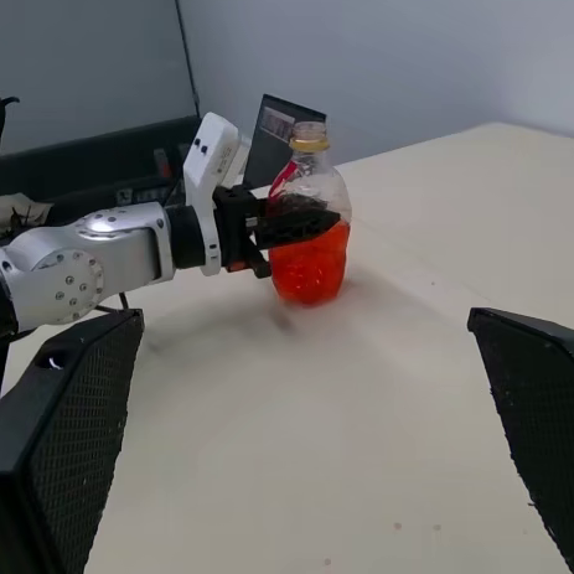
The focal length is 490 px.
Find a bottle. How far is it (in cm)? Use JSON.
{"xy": [308, 269], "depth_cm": 41.2}
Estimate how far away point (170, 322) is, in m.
0.44
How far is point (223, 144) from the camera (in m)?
0.34
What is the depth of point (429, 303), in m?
0.41
